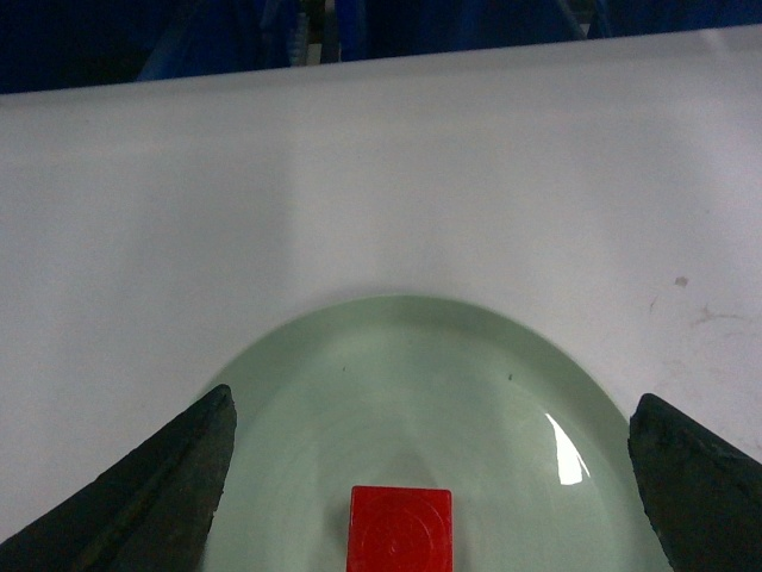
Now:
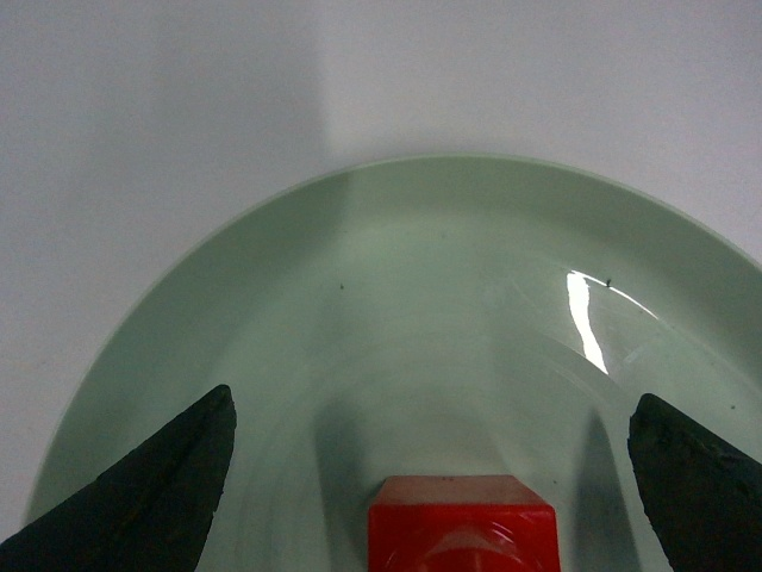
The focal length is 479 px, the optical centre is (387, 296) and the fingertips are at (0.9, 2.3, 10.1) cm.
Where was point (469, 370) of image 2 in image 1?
[419, 426]
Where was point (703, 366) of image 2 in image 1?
[563, 432]
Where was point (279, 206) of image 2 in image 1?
[306, 318]
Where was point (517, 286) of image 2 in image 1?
[453, 376]
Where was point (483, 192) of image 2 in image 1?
[434, 317]
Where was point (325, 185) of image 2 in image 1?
[336, 307]
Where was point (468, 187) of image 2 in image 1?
[425, 314]
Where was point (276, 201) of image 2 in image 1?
[305, 316]
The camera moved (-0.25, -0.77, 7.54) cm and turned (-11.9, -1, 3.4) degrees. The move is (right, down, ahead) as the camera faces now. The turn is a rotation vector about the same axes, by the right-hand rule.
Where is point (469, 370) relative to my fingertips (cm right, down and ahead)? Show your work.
In image 1: (419, 426)
Lens distortion: small
Without the rotation = (419, 426) rotated by (11.9, 1, -3.4) degrees = (431, 321)
Parallax in y = 321 − 370 = -49 px
Pixels from centre = 321 − 296 = 25 px
Depth = (focal length × move down − pixels from centre × move ahead) / parallax = (479 × (-0.77) − 25 × 7.54) / (-49) = (-368.83 − 188.5) / (-49) = -557.33 / (-49) = 11.4 cm
Right of the camera = (x − centre x) × depth / focal length = (469 − 387) × 11.4 / 479 = 2.0 cm
Down from the camera = (y − centre y) × depth / focal length = (370 − 296) × 11.4 / 479 = 1.8 cm
Offset = (right, down, depth) − fingertips = (2.0, 1.8, 11.4) − (0.9, 2.3, 10.1) = (1.1, -0.5, 1.3) cm
Between the fingers? maybe
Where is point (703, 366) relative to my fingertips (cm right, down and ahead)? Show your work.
In image 1: (563, 432)
Lens distortion: small
Without the rotation = (563, 432) rotated by (11.9, 1, -3.4) degrees = (571, 319)
Parallax in x = 571 − 703 = -132 px
Pixels from centre = 571 − 387 = 184 px
Depth = (focal length × move right − pixels from centre × move ahead) / parallax = (479 × (-0.25) − 184 × 7.54) / (-132) = (-119.75 − 1387.36) / (-132) = -1507.11 / (-132) = 11.4 cm
Right of the camera = (x − centre x) × depth / focal length = (703 − 387) × 11.4 / 479 = 7.5 cm
Down from the camera = (y − centre y) × depth / focal length = (366 − 296) × 11.4 / 479 = 1.7 cm
Offset = (right, down, depth) − fingertips = (7.5, 1.7, 11.4) − (0.9, 2.3, 10.1) = (6.6, -0.6, 1.3) cm
Between the fingers? no
